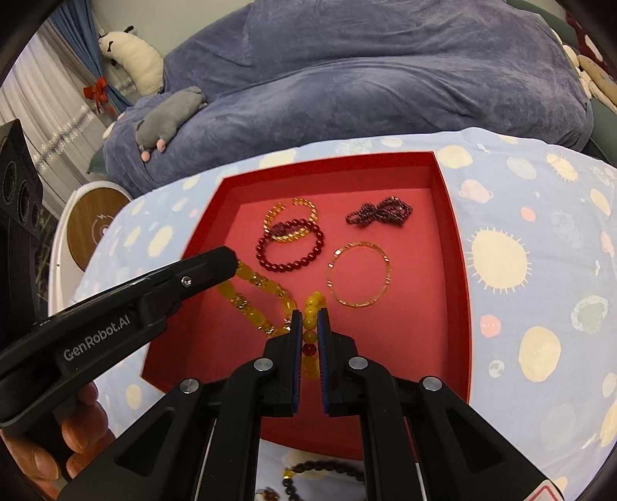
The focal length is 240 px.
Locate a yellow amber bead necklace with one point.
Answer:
[255,297]

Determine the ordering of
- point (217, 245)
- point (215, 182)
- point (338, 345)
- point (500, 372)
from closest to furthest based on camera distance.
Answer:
point (338, 345) → point (500, 372) → point (217, 245) → point (215, 182)

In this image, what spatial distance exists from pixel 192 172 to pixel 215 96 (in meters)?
0.582

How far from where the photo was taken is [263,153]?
0.763 meters

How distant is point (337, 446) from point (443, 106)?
0.803 metres

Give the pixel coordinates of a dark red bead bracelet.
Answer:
(289, 251)

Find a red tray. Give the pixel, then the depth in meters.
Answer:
[459, 270], 0.134 meters

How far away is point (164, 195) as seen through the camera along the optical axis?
1.430ft

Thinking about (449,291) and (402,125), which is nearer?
(449,291)

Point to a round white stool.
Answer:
[89, 224]

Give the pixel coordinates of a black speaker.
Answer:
(16, 181)

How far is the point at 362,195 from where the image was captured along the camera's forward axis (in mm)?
247

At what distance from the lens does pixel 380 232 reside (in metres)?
0.217

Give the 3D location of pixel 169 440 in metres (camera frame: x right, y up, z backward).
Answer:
(-0.037, -0.047, -0.041)

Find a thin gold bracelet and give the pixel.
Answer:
[359,274]

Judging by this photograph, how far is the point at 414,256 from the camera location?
193mm

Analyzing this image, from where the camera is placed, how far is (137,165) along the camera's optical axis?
872 mm

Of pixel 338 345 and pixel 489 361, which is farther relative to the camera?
pixel 489 361

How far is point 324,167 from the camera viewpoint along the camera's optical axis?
235 millimetres

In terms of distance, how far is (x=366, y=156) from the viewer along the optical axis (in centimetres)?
21.3

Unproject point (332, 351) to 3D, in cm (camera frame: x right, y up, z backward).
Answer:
(0.9, -3.6, -8.7)

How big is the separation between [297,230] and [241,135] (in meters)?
0.667

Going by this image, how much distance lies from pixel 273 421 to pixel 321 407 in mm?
40
